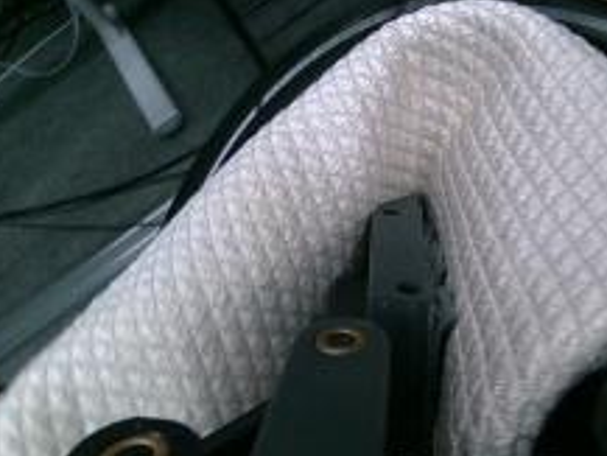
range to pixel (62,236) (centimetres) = 138.2
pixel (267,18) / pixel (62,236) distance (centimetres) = 66.4
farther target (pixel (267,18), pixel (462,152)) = pixel (267,18)
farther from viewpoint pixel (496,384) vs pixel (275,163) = pixel (275,163)
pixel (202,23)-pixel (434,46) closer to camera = pixel (434,46)
